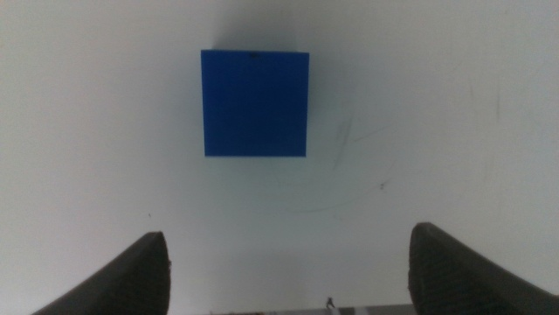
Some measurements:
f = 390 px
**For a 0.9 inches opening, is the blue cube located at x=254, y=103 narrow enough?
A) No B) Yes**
A

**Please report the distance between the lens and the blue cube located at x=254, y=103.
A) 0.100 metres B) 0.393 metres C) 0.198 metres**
C

